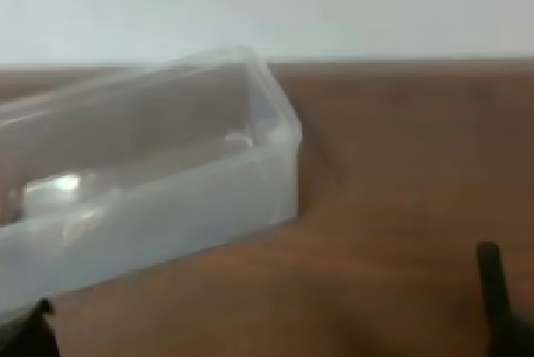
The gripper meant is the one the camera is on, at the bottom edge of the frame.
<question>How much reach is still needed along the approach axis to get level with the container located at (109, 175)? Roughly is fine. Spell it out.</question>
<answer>thirty-eight centimetres</answer>
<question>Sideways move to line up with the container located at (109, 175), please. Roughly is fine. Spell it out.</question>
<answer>eighteen centimetres to the left</answer>
